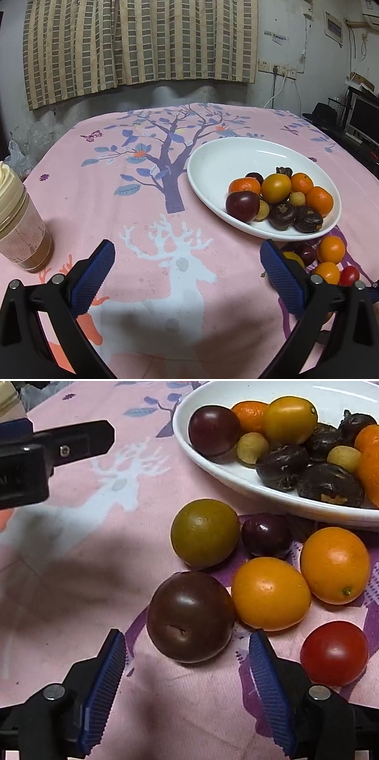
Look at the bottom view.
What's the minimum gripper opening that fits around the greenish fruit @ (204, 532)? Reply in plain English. Approximately 0.040 m.
